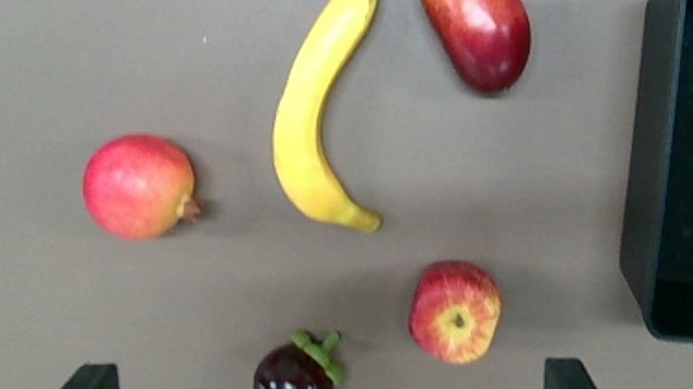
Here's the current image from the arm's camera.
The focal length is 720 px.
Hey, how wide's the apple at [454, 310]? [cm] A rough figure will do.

I'd say 6cm.

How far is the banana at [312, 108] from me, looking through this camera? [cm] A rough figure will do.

Roughly 52cm from the viewpoint.

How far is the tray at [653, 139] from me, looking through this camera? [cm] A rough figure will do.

Close to 48cm.

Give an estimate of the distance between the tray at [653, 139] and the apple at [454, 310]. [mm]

Close to 180mm.

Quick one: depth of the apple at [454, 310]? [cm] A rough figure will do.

I'd estimate 50cm.

